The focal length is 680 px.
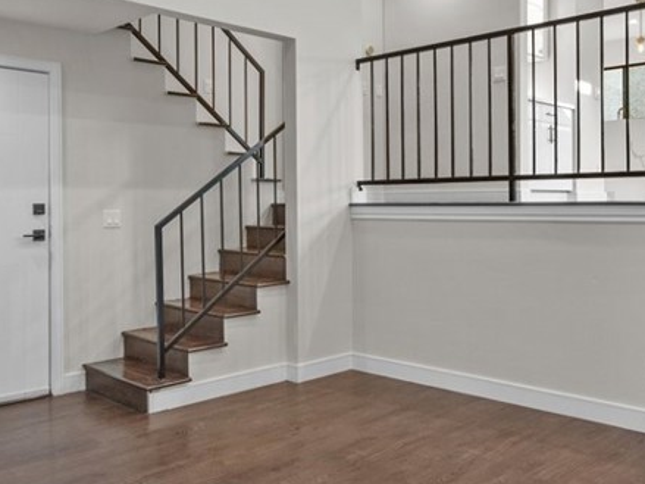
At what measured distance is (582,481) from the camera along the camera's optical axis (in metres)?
2.94

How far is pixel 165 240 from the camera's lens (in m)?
5.25

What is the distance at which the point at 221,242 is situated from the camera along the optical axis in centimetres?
564

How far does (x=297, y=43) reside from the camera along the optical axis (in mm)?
4694

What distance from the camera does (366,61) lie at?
16.5 ft

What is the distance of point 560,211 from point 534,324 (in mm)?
709

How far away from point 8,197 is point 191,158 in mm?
1383

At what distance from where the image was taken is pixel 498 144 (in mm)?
5978

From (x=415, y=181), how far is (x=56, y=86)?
8.27 ft

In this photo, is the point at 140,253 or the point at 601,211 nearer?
the point at 601,211

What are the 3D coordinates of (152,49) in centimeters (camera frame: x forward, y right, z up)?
(507, -124, 143)

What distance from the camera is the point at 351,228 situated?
202 inches

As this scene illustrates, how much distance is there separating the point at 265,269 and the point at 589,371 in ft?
7.90

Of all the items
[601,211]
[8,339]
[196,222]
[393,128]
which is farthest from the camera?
[393,128]

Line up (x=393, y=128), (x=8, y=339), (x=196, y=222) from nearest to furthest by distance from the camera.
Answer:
(x=8, y=339), (x=196, y=222), (x=393, y=128)

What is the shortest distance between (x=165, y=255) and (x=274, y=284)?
1.05 meters

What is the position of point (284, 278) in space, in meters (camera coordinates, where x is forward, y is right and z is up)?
(4.89, -0.26, -0.26)

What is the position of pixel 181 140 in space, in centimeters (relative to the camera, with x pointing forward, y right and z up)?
(536, -108, 80)

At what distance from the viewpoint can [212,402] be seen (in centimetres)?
436

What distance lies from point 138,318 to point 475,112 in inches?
135

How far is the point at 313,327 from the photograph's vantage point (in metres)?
4.89

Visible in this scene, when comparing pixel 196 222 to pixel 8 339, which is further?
pixel 196 222

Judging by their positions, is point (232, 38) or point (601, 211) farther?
point (232, 38)
